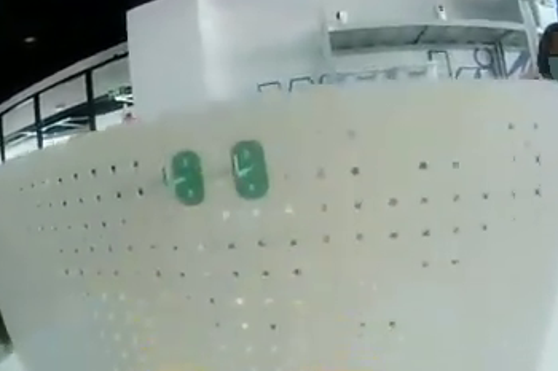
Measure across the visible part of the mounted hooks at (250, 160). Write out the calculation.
Actual size ≈ 4.4 cm
Edge pixels: (250, 140), (250, 198)
Size in pixels = 198 − 140 = 58 px
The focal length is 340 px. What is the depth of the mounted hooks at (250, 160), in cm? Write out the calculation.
Depth = focal length × actual size / size in pixels = 340 × 4.4 / 58 = 25.8 cm
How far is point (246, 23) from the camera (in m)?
2.549
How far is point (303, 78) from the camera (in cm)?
254.6
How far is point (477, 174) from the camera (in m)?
0.211
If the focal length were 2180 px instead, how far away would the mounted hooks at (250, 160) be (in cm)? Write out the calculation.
Depth = focal length × actual size / size in pixels = 2180 × 4.4 / 58 = 165.4 cm
